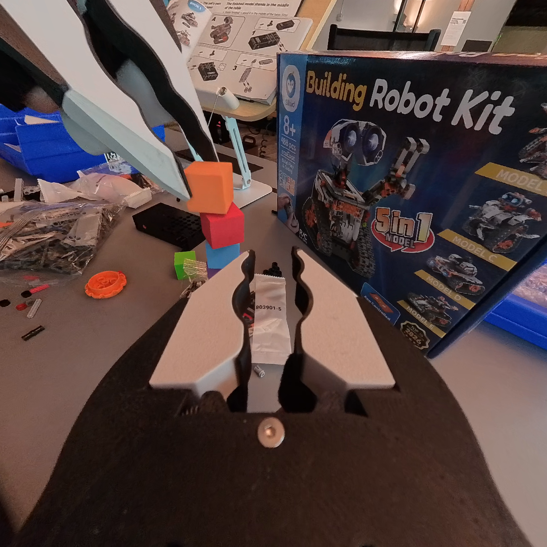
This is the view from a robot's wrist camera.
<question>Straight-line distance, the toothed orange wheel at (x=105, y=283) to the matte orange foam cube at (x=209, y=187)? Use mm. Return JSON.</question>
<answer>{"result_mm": 205}</answer>
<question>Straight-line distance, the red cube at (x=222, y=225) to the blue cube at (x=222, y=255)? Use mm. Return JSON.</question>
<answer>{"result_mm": 29}</answer>
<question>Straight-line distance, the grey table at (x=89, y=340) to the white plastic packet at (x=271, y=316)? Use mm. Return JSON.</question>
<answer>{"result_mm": 178}</answer>
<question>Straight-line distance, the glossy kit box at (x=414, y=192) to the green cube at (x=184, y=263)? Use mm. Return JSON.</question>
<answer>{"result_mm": 244}</answer>
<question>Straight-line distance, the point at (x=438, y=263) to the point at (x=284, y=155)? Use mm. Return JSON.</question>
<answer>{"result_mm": 256}</answer>
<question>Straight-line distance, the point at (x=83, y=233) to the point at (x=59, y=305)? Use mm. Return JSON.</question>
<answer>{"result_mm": 110}</answer>
